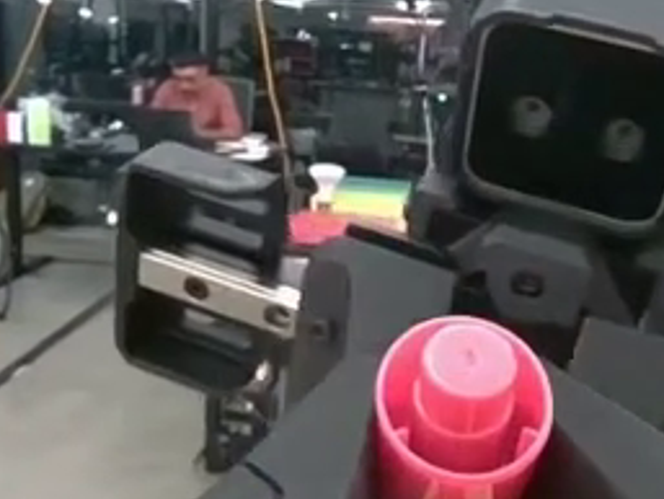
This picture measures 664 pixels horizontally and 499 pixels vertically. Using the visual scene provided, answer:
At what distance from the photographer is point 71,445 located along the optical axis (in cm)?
275.9

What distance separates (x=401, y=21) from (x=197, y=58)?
1.11 meters

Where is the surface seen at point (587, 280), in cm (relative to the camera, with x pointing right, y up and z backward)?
(5.2, -0.6, -16.8)

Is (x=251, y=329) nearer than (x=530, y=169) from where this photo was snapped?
No

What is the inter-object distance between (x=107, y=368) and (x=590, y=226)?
11.071 ft

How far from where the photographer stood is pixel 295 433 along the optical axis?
0.268 feet

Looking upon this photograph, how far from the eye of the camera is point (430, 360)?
0.260 ft

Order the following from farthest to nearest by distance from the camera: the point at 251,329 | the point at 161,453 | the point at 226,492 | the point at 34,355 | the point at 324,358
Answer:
the point at 34,355
the point at 161,453
the point at 251,329
the point at 324,358
the point at 226,492

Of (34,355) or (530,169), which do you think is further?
(34,355)

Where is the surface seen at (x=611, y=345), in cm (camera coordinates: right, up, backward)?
(5.1, -1.8, -15.1)

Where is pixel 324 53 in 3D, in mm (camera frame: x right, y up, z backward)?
(-37, 1042, -4459)

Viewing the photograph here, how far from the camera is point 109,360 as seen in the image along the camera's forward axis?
3469 mm

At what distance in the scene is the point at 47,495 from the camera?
2.48 meters

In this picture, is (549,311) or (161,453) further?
(161,453)

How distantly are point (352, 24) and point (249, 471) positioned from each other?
452.7 cm

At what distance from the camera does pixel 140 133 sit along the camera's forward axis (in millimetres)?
4085

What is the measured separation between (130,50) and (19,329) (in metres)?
1.68

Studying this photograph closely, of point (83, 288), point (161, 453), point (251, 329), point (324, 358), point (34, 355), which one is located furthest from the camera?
point (83, 288)

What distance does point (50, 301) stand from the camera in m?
4.18

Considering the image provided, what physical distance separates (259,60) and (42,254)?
169.4cm

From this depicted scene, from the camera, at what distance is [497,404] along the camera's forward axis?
0.08 metres

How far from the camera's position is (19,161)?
14.086 ft

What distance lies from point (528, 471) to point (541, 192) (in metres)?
0.10
